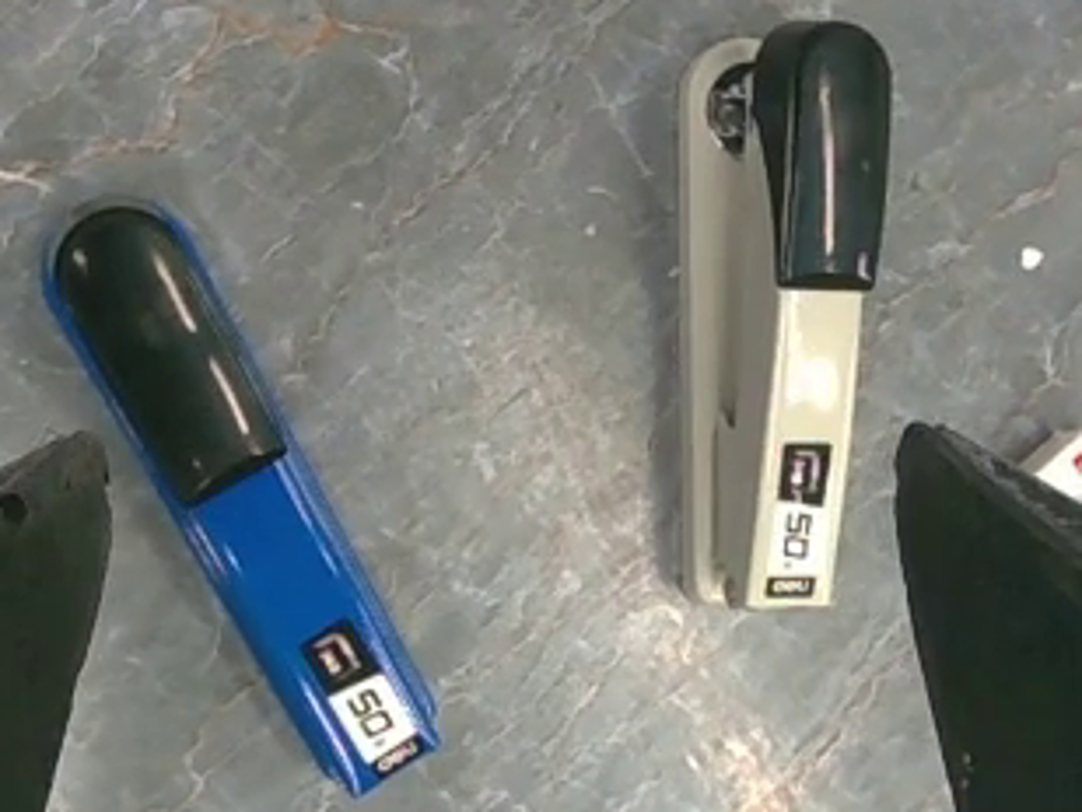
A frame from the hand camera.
How long is the stapler at column 786, row 110 physically?
=> Around 143 mm
